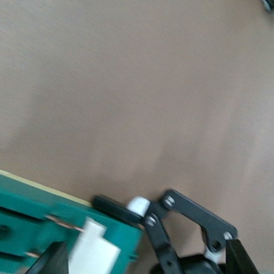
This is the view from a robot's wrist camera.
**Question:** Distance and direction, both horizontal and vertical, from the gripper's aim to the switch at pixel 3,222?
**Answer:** 2.9 inches left and 0.9 inches up.

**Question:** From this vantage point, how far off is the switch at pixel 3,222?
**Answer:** It's 5.4 inches away.

